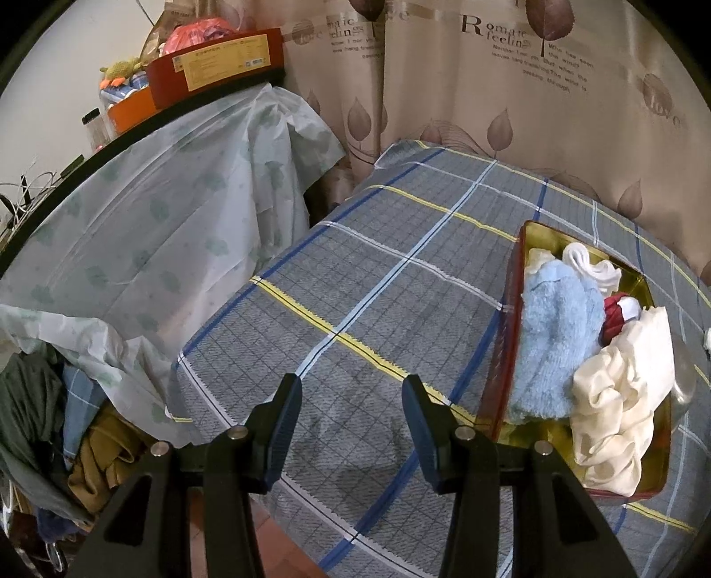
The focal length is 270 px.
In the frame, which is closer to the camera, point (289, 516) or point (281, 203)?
point (289, 516)

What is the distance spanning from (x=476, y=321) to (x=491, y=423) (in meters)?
0.105

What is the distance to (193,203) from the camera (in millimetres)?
523

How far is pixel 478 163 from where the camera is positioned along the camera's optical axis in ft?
1.337

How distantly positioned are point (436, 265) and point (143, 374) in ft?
2.116

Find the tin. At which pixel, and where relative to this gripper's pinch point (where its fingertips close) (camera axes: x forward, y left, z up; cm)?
(500, 356), offset (4.0, -10.6, -0.1)

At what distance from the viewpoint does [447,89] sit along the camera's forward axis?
37.3cm

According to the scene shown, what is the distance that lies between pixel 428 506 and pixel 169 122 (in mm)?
714

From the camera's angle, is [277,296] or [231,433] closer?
[231,433]

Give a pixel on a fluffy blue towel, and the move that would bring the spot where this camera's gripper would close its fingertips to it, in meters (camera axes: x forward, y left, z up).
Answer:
(556, 338), offset (0.002, -0.127, 0.015)

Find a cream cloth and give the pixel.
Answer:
(622, 400)

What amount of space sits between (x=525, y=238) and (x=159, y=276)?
2.275 ft

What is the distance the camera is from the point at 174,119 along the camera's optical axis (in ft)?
1.263

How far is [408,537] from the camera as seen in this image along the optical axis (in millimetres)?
118

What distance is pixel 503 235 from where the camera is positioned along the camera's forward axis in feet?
0.933

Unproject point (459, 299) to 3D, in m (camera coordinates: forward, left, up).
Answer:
(0.232, -0.098, 0.006)

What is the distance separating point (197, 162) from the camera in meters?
0.479

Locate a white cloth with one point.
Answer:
(587, 265)

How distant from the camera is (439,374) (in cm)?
19.1

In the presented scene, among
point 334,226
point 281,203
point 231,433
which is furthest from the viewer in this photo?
point 281,203

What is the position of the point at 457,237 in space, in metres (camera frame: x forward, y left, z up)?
(0.285, -0.121, 0.079)
